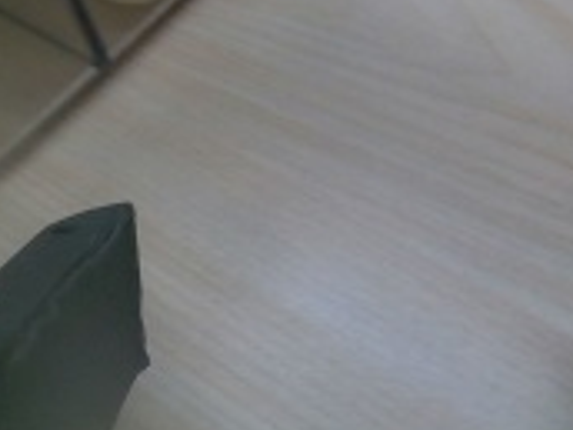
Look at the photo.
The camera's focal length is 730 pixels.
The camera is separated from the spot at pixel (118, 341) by 3.6 in.
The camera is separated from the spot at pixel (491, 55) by 6.2 in.
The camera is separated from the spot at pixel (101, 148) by 6.2 in.
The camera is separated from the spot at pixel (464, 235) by 5.3 in.
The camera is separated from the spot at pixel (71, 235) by 3.5 in.
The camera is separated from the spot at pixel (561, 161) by 5.5 in.
